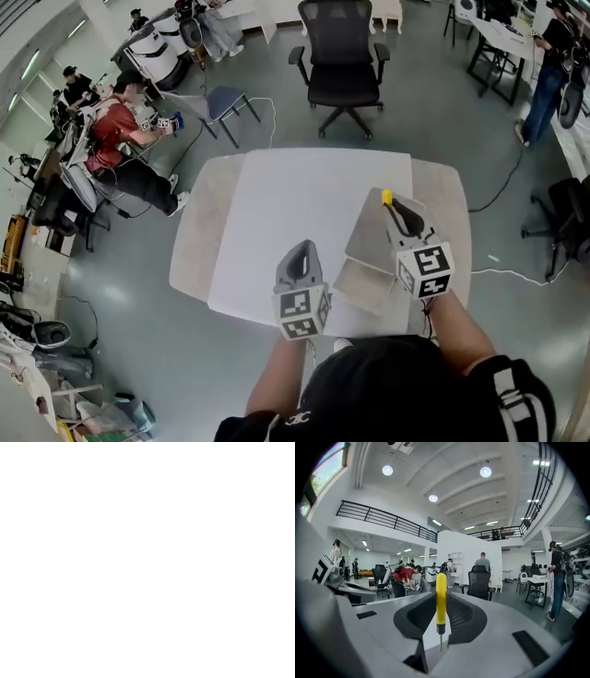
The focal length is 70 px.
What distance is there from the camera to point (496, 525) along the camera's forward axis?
5.340 metres

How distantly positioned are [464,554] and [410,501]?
4524mm

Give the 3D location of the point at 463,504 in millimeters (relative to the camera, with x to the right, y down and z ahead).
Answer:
(1572, -4059, 4325)

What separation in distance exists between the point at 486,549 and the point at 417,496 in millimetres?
5276

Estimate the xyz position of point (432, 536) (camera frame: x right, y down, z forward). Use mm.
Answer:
(-796, -1677, 4945)

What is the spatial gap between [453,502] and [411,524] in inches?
139.07

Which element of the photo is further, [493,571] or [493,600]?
[493,571]

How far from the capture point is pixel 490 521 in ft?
17.109

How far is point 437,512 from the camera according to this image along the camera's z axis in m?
4.917

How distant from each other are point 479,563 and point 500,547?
53.93 inches

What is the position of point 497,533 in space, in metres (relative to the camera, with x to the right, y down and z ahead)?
(3.474, -1.609, 3.658)

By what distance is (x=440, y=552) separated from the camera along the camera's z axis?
14.519 feet

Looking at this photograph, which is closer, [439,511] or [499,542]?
[499,542]

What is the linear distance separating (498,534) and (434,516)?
15.289 ft

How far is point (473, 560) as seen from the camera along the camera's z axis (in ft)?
10.281

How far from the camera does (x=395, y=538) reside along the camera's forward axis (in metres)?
2.771

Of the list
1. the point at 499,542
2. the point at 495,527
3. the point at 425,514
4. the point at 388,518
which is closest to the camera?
the point at 388,518

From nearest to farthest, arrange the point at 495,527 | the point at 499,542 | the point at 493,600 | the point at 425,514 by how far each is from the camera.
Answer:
the point at 493,600 → the point at 499,542 → the point at 425,514 → the point at 495,527

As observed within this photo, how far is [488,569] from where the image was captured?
2.443 meters

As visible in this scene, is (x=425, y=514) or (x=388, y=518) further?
(x=425, y=514)

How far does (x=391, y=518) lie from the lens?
105.30 inches

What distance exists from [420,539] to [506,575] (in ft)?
19.414

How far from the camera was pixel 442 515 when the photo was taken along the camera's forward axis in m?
5.251
